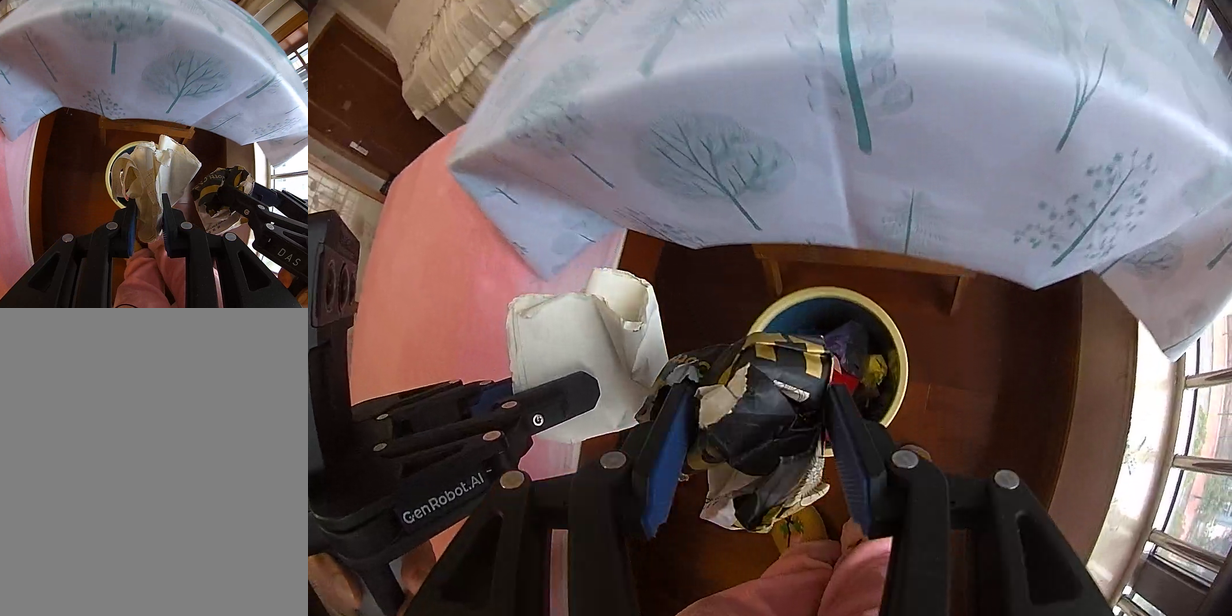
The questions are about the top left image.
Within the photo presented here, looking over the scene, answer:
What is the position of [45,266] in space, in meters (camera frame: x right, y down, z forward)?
(-0.049, 0.050, 0.036)

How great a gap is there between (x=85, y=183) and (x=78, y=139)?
0.736 ft

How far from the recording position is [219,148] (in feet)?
2.914

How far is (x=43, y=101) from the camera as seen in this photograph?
0.472ft

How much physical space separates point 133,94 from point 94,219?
26.30 inches

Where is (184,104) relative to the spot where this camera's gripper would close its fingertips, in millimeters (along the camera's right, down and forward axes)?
(43, -101, 35)

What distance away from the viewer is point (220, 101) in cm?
15.0

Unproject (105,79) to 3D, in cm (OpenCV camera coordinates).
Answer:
(-4.6, -7.3, 12.2)

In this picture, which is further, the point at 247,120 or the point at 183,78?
the point at 247,120

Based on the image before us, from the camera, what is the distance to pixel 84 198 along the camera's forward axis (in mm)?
629

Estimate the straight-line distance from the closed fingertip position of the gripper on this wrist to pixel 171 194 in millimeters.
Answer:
23

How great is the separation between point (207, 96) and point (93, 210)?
688mm

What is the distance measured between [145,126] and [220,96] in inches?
18.72

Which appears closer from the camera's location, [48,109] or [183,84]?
[183,84]

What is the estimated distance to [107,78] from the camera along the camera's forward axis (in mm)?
121

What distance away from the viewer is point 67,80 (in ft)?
0.381

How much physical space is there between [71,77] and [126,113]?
9.2 cm

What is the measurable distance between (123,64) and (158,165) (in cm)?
9.0

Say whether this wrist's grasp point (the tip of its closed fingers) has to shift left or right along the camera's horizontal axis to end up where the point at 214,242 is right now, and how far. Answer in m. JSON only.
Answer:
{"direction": "right", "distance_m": 0.040}

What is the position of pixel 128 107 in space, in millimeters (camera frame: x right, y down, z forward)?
(-30, -58, 172)

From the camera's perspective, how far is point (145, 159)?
0.101 metres

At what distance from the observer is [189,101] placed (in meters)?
0.158

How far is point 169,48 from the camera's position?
9.1 centimetres

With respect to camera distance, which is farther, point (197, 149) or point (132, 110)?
point (197, 149)

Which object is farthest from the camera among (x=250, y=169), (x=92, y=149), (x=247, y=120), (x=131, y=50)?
(x=92, y=149)

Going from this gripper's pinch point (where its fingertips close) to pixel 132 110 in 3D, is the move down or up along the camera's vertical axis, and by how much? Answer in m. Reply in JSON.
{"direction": "up", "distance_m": 0.098}

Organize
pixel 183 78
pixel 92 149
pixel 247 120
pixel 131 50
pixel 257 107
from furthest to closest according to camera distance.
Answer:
pixel 92 149 → pixel 247 120 → pixel 257 107 → pixel 183 78 → pixel 131 50
